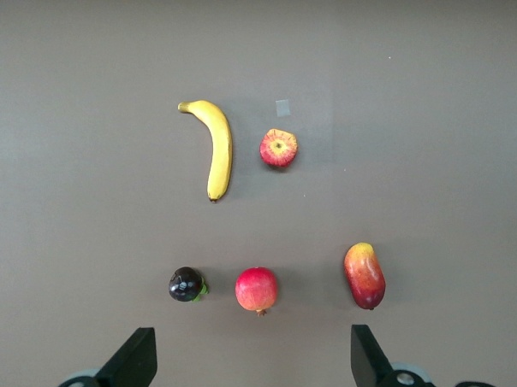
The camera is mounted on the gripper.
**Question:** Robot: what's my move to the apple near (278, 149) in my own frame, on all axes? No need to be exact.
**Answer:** Right: 1 cm, up: 13 cm and forward: 41 cm.

